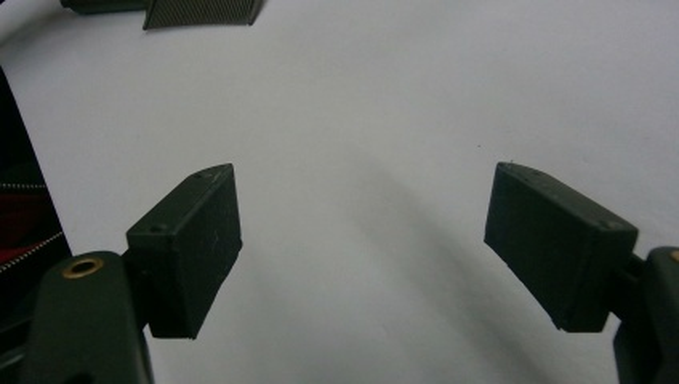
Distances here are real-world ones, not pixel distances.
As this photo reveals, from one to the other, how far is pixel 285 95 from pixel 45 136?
0.20 meters

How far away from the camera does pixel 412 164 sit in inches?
6.29

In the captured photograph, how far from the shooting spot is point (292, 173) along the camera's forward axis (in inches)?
7.00

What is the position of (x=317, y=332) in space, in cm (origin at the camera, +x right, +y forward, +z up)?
(-0.9, 14.0, -5.7)

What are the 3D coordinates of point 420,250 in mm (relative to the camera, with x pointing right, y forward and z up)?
(33, 142, -24)

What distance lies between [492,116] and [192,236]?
13.9cm

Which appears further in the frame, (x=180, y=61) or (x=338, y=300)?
(x=180, y=61)

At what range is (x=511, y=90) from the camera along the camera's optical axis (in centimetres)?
16.1

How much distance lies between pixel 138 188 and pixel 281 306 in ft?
0.40

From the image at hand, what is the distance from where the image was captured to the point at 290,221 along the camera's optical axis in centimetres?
16.6

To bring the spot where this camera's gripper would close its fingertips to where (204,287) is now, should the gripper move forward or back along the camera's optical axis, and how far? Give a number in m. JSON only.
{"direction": "back", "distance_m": 0.032}

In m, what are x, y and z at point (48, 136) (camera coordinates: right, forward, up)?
(-0.219, 0.261, 0.041)

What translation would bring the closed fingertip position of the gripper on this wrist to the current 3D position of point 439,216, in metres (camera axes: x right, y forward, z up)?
(0.033, 0.033, -0.004)

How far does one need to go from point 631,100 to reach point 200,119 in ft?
0.72

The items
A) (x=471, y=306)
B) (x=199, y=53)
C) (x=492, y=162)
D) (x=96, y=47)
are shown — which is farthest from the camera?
(x=96, y=47)

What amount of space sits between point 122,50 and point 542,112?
12.11 inches

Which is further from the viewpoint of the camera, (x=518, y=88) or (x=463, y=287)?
(x=518, y=88)

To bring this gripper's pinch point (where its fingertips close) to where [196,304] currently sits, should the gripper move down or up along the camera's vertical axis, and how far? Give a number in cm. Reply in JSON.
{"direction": "down", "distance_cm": 1.8}

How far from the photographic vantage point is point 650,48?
0.15m

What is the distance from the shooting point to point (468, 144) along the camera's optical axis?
0.16 m

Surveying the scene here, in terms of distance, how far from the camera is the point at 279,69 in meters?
0.21

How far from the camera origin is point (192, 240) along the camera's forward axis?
0.07m

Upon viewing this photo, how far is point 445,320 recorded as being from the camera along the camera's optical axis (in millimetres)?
127

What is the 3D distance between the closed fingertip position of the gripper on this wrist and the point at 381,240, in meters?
0.04

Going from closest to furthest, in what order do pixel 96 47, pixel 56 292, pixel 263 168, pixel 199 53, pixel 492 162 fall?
1. pixel 56 292
2. pixel 492 162
3. pixel 263 168
4. pixel 199 53
5. pixel 96 47

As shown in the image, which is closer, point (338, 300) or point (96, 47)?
point (338, 300)
